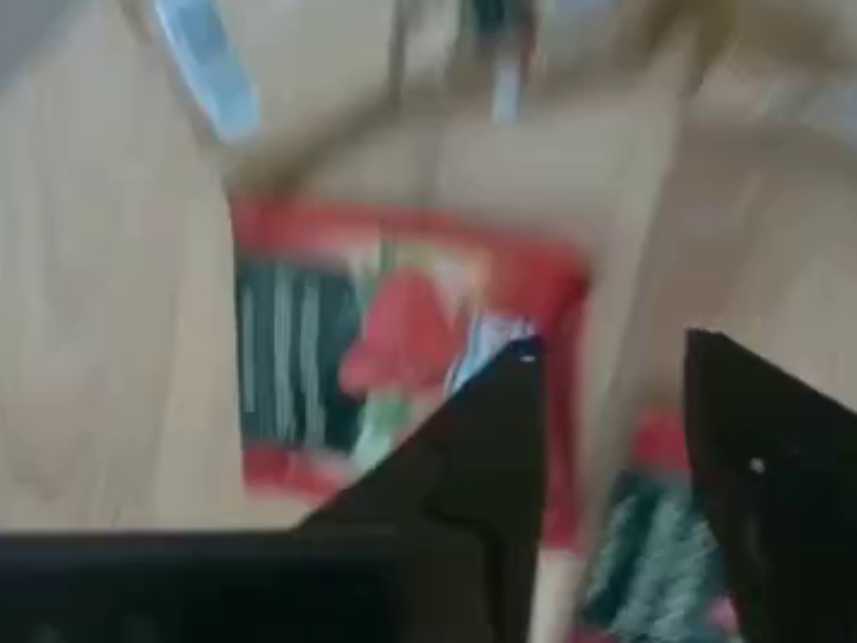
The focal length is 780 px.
How far away is the red sachet at <383, 343> from the hand's fingertips? I need it in mm. 64 millimeters
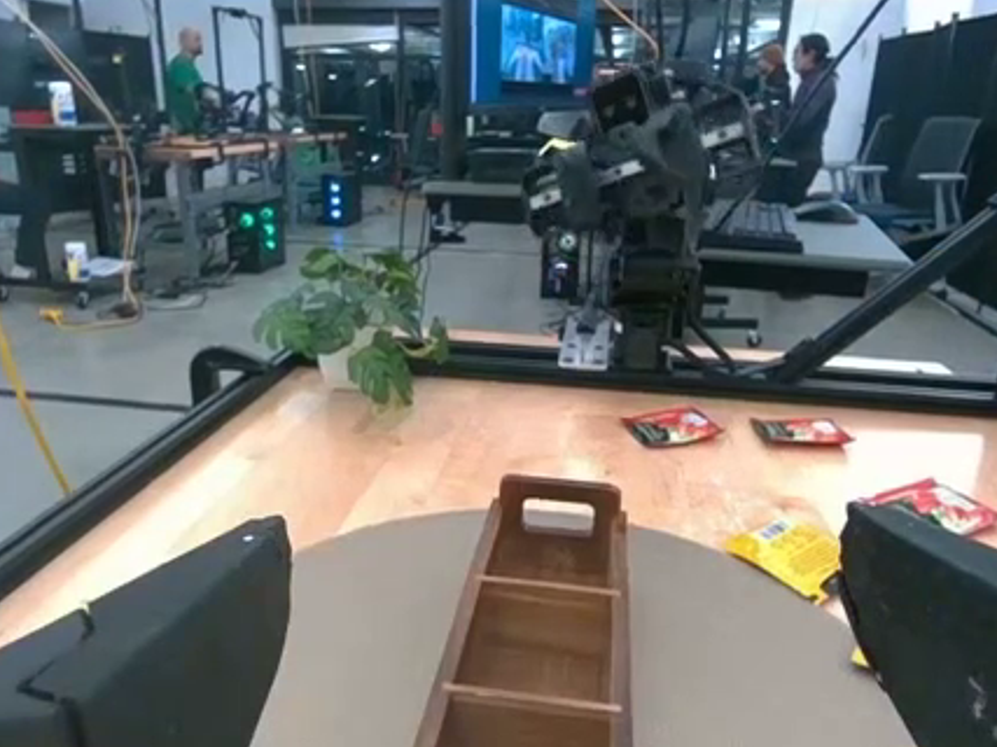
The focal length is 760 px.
How far away is the three-compartment wooden tray at <531, 650> from the hand's fingertips? I need it in mm. 287 millimeters
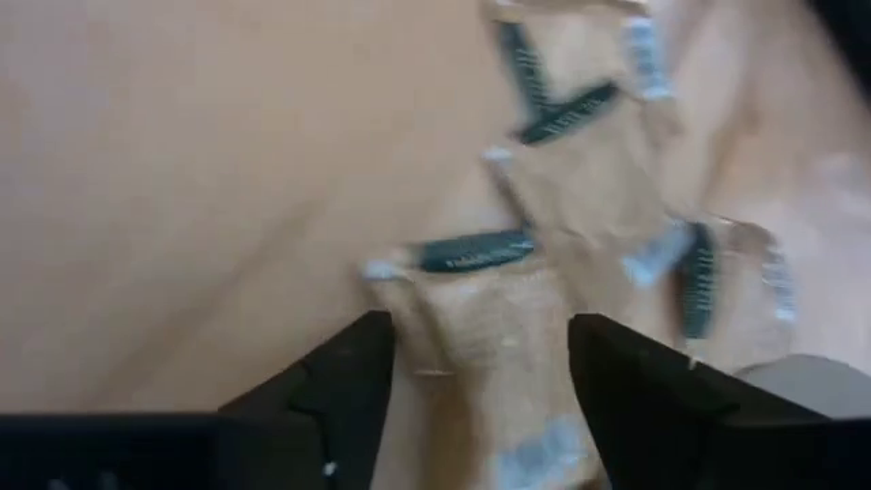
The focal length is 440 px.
How far away is the beige tea sachets at <504, 320> from the hand's fingertips? I need it in mm. 6 millimeters
